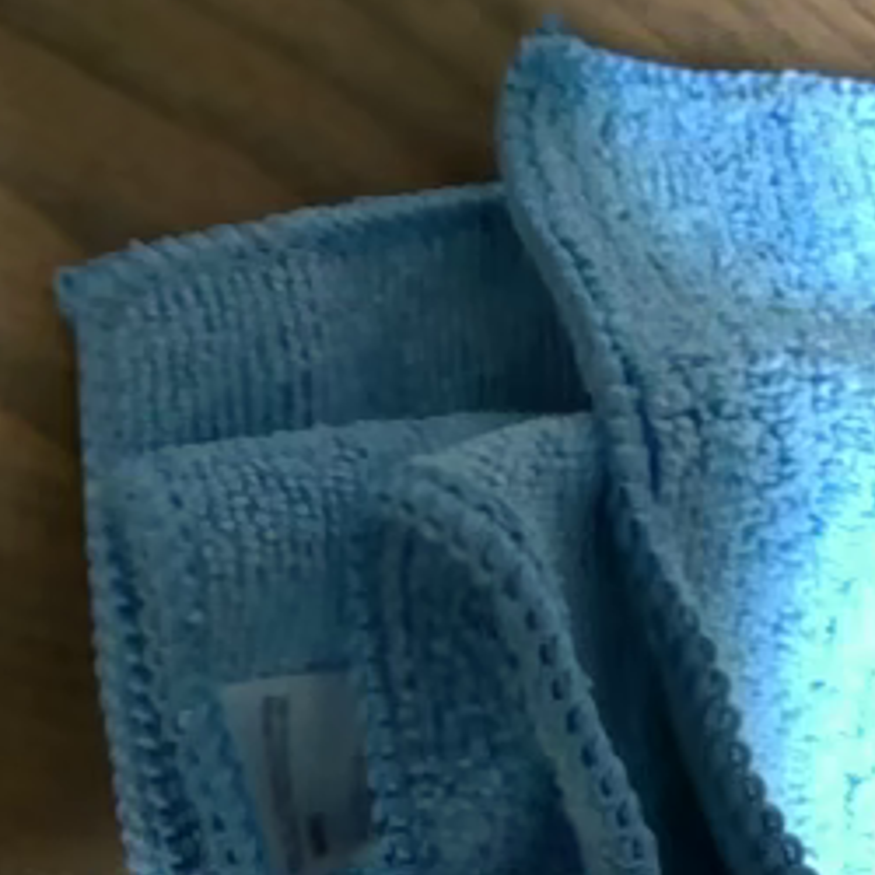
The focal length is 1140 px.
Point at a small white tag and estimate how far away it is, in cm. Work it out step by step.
Position in the image: (288, 785)
Edges: (248, 786), (366, 768)
Apparent size = sqrt((366 - 248)^2 + (786 - 768)^2) = 119 px
True size: about 1.0 cm
Depth = focal length * true size / apparent size = 1140 * 1.0 / 119 = 9.6 cm
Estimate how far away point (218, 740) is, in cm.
9.7
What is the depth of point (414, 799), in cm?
9.8
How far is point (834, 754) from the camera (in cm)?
11.3
